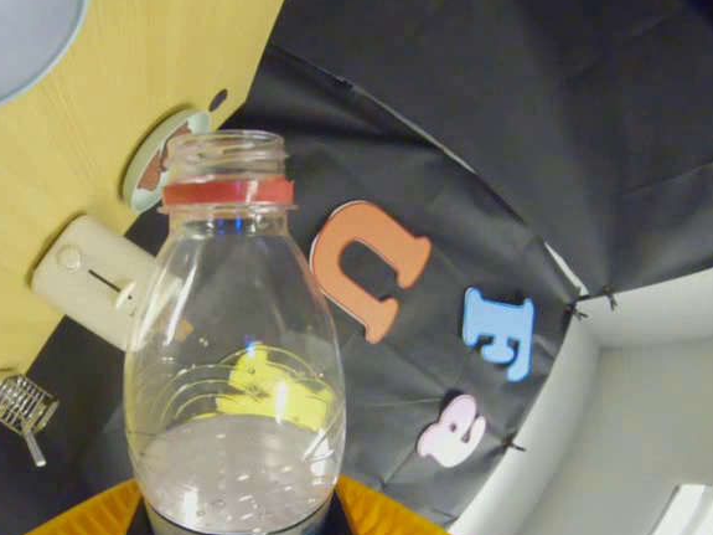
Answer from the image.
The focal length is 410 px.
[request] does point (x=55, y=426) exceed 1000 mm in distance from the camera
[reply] no
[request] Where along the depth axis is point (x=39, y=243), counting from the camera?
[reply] 349 mm
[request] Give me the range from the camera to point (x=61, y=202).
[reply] 354 mm
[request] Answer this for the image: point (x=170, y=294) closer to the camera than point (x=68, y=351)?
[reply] yes
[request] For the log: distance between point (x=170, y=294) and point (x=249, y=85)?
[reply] 847 mm
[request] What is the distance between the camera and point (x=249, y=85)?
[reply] 776 mm
